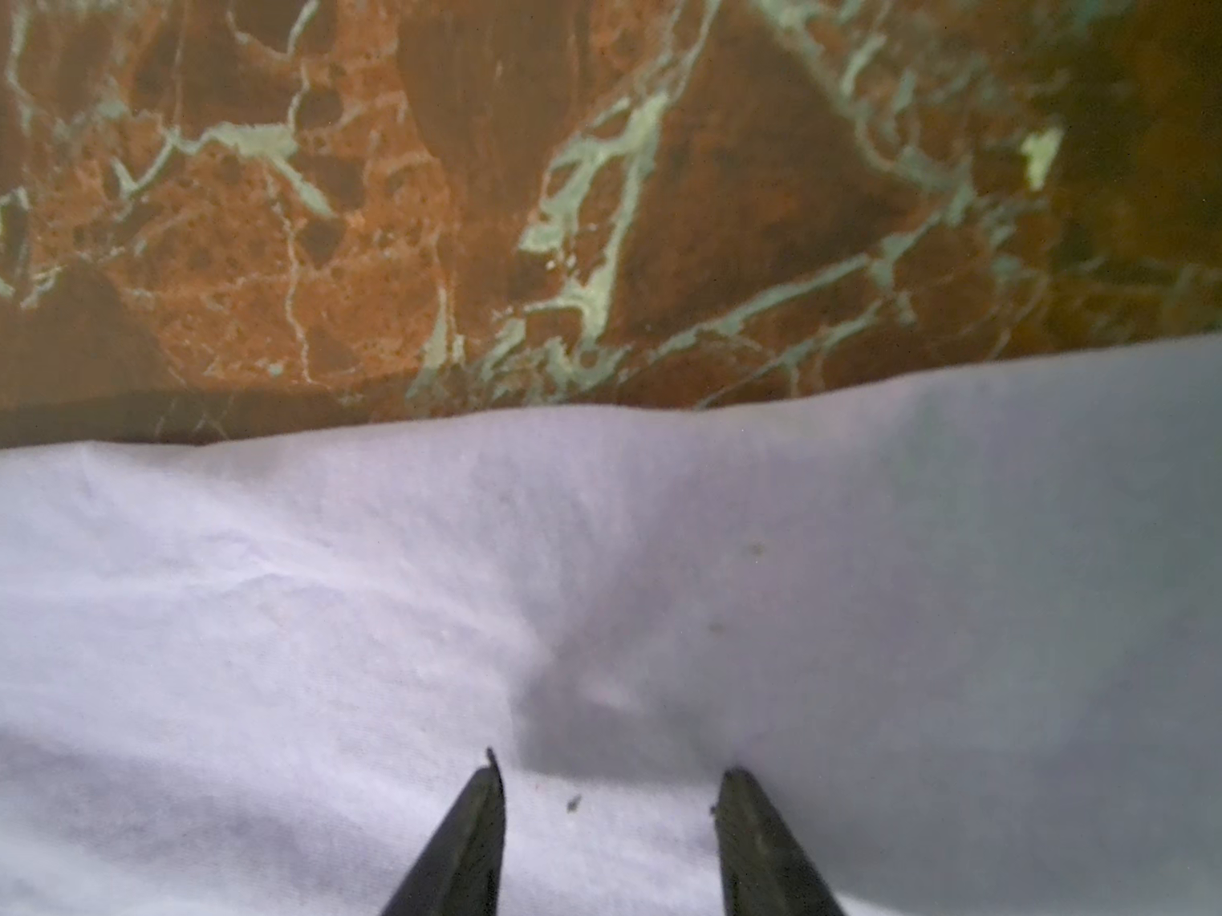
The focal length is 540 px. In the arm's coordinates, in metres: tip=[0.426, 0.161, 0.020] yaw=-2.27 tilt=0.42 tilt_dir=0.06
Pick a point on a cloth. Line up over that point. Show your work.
Cloth: pixel (128, 750)
Where the gripper would land: (605, 775)
Error right in the image ≈ -0.117 m
Error up in the image ≈ -0.015 m, after correcting for the viewing angle (in raw pixels, the point is above the landing spot)
Image right, in the arm's axes = (cos(yaw), sin(yaw)) = (cos(-2.27), sin(-2.27)) = (-0.644, -0.765)
Image up, in the arm's axes = (-sin(yaw), cos(yaw)) = (0.765, -0.644)
Move = error right × image right + error up × image up = -0.117 × (-0.644, -0.765) + (-0.015) × (0.765, -0.644) = (0.064, 0.099) m
Target = tip + move = (0.426, 0.161) + (0.064, 0.099) = (0.490, 0.260) m
Distance to move = √(0.064² + 0.099²) = 0.118 m
Already lined up (within 0.02 m)? 0.118 ≥ 0.02, so no
